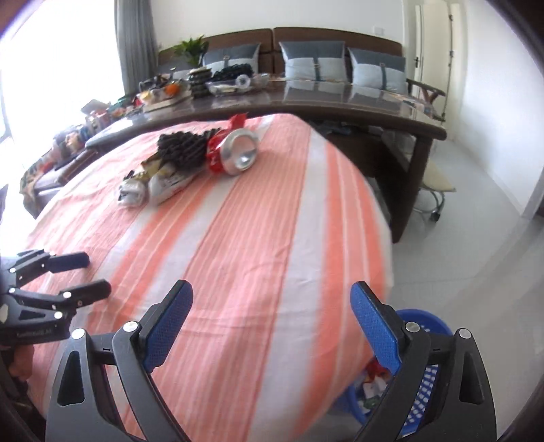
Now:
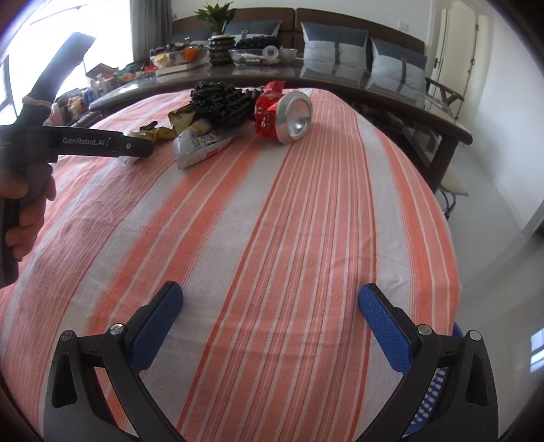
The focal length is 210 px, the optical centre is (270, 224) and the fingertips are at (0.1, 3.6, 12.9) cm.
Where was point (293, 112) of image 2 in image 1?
[238, 148]
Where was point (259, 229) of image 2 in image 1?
[202, 247]
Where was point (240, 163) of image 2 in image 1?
[198, 196]
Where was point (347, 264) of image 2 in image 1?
[260, 268]
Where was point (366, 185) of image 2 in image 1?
[295, 202]
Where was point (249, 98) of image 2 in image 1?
[204, 140]
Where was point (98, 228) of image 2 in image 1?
[96, 253]
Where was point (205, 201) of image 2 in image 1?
[168, 229]
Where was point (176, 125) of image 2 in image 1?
[148, 171]
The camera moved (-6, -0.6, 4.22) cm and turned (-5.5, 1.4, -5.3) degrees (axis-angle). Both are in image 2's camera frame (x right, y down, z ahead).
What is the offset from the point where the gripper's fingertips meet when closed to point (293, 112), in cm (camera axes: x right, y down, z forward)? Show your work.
In image 1: (238, 148)
Lens distortion: too large to triangulate
Depth: about 19.4 cm
Right of the camera: about 2.4 cm
Down from the camera: about -11.6 cm
Offset = (right, down, depth) - fingertips = (2.4, -11.6, 19.4) - (0.1, 3.6, 12.9) = (2.3, -15.2, 6.5) cm
Between the fingers? no
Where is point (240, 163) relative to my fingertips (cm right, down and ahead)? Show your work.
In image 1: (198, 196)
Lens distortion: too large to triangulate
Depth: about 19.2 cm
Right of the camera: about -2.8 cm
Down from the camera: about -5.8 cm
Offset = (right, down, depth) - fingertips = (-2.8, -5.8, 19.2) - (0.1, 3.6, 12.9) = (-2.9, -9.4, 6.3) cm
Between the fingers? no
